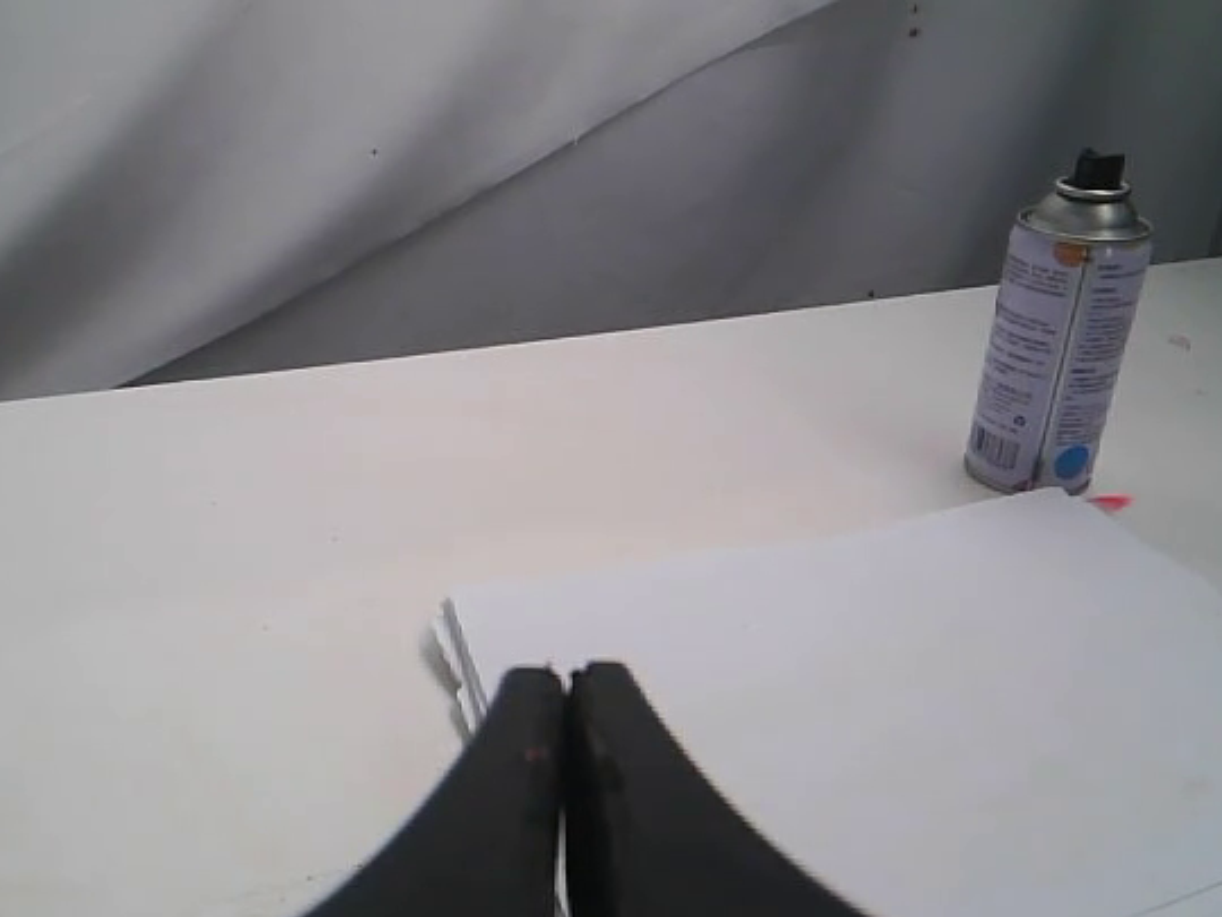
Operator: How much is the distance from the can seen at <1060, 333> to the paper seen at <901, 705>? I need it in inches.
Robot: Roughly 8.5 inches in a straight line.
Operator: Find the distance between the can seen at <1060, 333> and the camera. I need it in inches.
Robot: It's about 20.7 inches away.
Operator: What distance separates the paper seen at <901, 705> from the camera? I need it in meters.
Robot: Roughly 0.420 meters from the viewpoint.
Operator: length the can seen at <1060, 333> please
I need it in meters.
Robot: That's around 0.163 meters.
